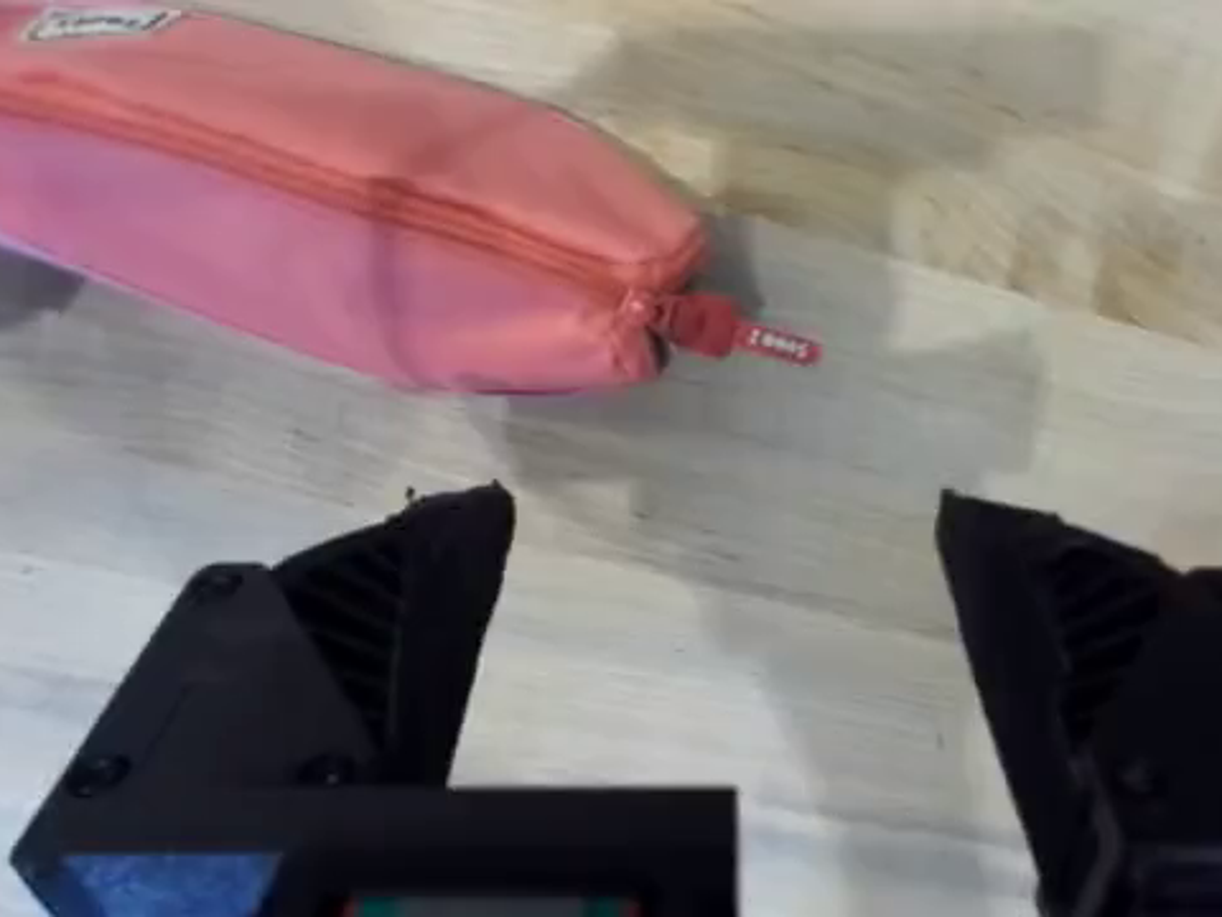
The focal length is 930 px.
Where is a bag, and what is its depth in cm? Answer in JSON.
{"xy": [329, 194], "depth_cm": 24.8}
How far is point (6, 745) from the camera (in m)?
0.35
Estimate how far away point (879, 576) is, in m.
0.36
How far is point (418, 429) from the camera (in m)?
0.33
